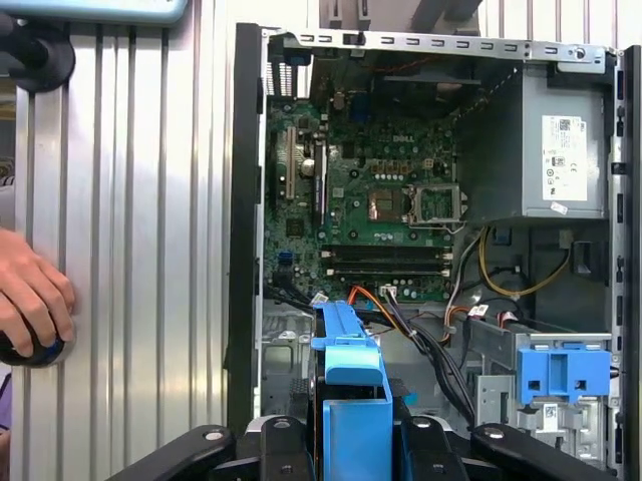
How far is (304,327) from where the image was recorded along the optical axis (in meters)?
0.388

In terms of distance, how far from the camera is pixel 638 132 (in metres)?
0.350

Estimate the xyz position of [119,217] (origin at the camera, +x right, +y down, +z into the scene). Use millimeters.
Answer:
(-245, -33, 489)

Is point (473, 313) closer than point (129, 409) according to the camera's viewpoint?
Yes

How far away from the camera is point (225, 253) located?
0.498 metres

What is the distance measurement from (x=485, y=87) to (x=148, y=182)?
40.0cm

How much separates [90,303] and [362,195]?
0.358 meters

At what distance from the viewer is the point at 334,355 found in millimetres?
131

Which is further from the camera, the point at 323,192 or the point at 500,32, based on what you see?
the point at 500,32

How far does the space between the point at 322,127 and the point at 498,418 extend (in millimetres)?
359

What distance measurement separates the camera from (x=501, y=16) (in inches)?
20.83

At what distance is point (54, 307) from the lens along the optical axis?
1.449 ft

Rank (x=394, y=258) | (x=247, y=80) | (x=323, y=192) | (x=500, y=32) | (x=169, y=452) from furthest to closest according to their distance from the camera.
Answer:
(x=500, y=32), (x=394, y=258), (x=323, y=192), (x=247, y=80), (x=169, y=452)

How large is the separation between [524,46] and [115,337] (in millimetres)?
535

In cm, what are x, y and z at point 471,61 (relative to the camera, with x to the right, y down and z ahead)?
(13.6, -16.3, 35.2)

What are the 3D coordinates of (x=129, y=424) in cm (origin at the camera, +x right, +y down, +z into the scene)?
(-23.2, 22.1, 48.4)

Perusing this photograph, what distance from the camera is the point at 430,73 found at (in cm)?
35.2

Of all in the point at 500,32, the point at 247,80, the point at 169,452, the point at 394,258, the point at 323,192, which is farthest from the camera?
the point at 500,32

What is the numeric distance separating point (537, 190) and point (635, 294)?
0.125m

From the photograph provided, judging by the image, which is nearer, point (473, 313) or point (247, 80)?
point (247, 80)

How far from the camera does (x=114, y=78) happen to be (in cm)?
49.2

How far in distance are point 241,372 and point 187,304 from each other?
0.650 ft

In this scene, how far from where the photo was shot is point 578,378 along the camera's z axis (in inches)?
13.52
